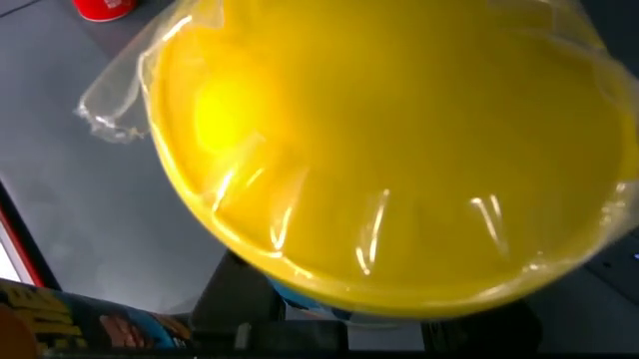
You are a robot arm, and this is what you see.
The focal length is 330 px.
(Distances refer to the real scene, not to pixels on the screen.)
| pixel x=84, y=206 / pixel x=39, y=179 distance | 52 mm |
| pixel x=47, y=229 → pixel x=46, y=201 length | 26 mm |
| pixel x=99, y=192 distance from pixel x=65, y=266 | 61 mm |
